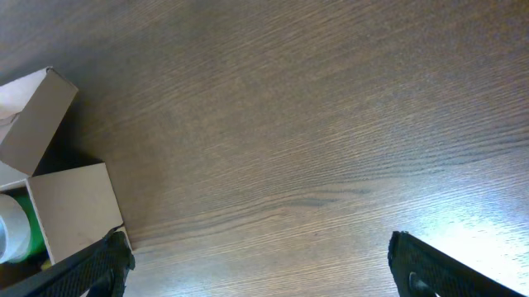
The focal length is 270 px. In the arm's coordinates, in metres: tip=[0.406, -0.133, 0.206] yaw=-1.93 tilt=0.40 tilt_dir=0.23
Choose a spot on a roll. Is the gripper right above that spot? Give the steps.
Roll: pixel (15, 227)
Going straight down, the gripper lands at: (306, 159)
Error right in the picture ≈ -0.355 m
Error up in the picture ≈ -0.091 m
Picture right, in the arm's axes = (cos(yaw), sin(yaw)) = (cos(-1.93), sin(-1.93)) = (-0.352, -0.936)
Picture up, in the arm's axes = (-sin(yaw), cos(yaw)) = (0.936, -0.352)
Move = error right × picture right + error up × picture up = -0.355 × (-0.352, -0.936) + (-0.091) × (0.936, -0.352) = (0.040, 0.364) m
Target = tip + move = (0.406, -0.133) + (0.040, 0.364) = (0.446, 0.231) m
Length of the move = √(0.040² + 0.364²) = 0.366 m
Lined up (within 0.02 m)? 0.366 ≥ 0.02, so no
